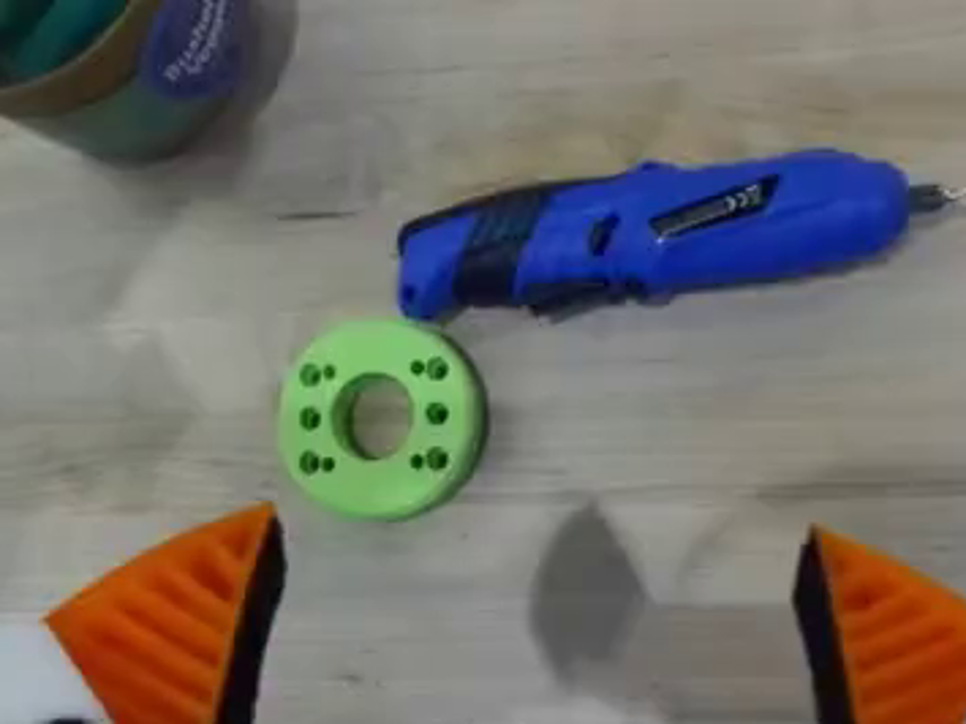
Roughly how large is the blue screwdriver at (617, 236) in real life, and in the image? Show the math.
Actual size ≈ 21.5 cm
Edge pixels: (400, 273), (931, 184)
Size in the image = sqrt((931 - 400)^2 + (273 - 184)^2) = 538 px
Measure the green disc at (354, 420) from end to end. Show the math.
Actual size ≈ 9.1 cm
Edge pixels: (278, 420), (483, 420)
Size in the image = 483 - 278 = 205 px
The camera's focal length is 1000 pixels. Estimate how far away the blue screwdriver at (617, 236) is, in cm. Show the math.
Depth = focal length * actual size / size in the image = 1000 * 21.5 / 538 = 40.0 cm
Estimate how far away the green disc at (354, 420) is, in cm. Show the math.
Depth = focal length * actual size / size in the image = 1000 * 9.1 / 205 = 44.4 cm
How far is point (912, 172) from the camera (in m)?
0.406
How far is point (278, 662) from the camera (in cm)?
44.7
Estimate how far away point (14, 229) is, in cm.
49.5
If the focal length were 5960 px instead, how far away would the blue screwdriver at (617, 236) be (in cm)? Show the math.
Depth = focal length * actual size / size in the image = 5960 * 21.5 / 538 = 238.2 cm
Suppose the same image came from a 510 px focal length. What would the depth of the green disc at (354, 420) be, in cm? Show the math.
Depth = focal length * actual size / size in the image = 510 * 9.1 / 205 = 22.6 cm
